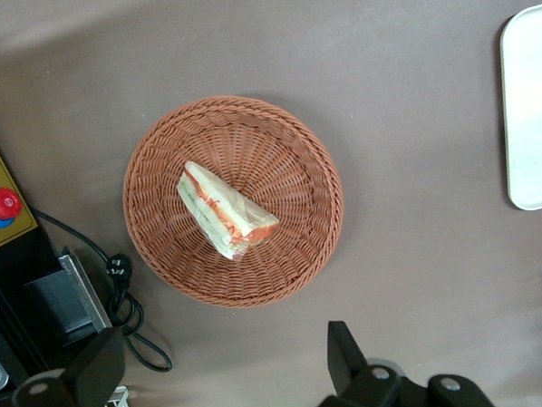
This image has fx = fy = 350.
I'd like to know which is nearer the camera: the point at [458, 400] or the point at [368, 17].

the point at [458, 400]

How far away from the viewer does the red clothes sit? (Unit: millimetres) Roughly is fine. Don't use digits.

not in the image

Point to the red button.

[1, 208]

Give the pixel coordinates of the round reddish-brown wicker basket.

[165, 248]

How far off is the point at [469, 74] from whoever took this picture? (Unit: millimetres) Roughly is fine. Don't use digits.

four hundred fifty-six millimetres

